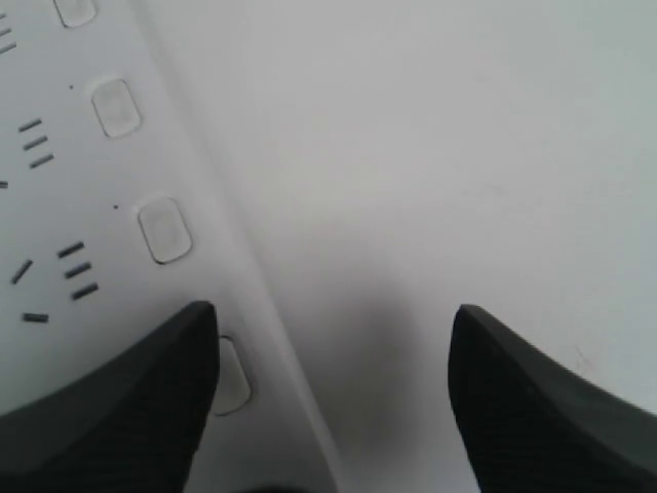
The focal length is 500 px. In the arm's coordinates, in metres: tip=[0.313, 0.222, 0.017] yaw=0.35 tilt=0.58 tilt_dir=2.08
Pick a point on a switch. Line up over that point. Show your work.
Switch: pixel (231, 376)
Going straight down, the gripper lands at: (340, 361)
Offset right in the picture ≈ -0.027 m
Offset up in the picture ≈ -0.003 m
Picture right, in the arm's axes = (cos(yaw), sin(yaw)) = (cos(0.35), sin(0.35)) = (0.939, 0.343)
Picture up, in the arm's axes = (-sin(yaw), cos(yaw)) = (-0.343, 0.939)
Move = offset right × picture right + offset up × picture up = -0.027 × (0.939, 0.343) + (-0.003) × (-0.343, 0.939) = (-0.024, -0.012) m
Goal = tip + move = (0.313, 0.222) + (-0.024, -0.012) = (0.289, 0.210) m
Distance to move = √((-0.024)² + (-0.012)²) = 0.027 m
Lined up to begin with (within 0.02 m)? 0.027 ≥ 0.02, so no
